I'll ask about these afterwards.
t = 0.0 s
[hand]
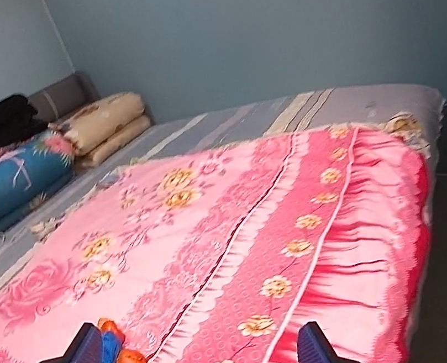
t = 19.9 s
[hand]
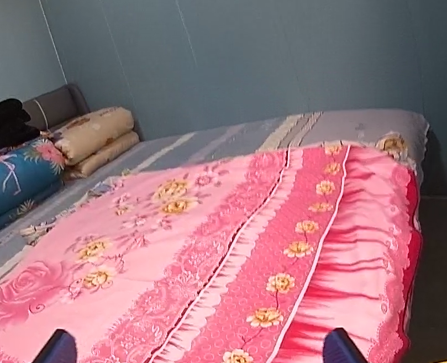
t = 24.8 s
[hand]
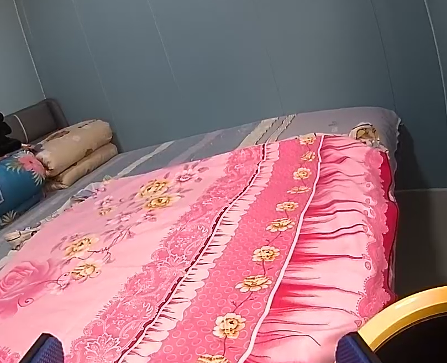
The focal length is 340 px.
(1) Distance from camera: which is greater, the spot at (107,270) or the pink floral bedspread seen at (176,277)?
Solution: spot at (107,270)
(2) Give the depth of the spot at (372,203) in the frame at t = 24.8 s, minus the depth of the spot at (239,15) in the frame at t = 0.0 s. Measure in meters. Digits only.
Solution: -1.0
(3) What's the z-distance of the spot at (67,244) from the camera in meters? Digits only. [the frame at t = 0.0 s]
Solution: 1.0
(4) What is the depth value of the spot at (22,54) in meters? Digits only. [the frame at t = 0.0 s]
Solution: 2.2
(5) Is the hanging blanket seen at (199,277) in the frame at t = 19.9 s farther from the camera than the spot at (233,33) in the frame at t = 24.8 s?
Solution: Nope
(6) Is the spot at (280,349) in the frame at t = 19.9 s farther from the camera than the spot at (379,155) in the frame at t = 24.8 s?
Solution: Nope
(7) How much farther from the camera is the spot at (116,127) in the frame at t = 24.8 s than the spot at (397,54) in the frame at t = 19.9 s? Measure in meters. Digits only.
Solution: 1.0
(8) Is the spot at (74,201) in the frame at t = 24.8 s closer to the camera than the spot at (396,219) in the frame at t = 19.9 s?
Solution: Nope
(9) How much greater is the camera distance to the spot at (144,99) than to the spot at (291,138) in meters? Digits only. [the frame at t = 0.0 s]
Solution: 1.3
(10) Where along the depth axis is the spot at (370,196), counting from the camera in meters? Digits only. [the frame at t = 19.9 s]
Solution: 0.7
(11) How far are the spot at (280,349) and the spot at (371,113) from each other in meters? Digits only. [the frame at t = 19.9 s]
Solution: 1.3
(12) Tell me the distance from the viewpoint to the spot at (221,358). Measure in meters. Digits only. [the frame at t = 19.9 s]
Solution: 0.4
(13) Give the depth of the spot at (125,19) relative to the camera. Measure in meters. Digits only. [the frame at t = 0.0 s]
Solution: 2.0
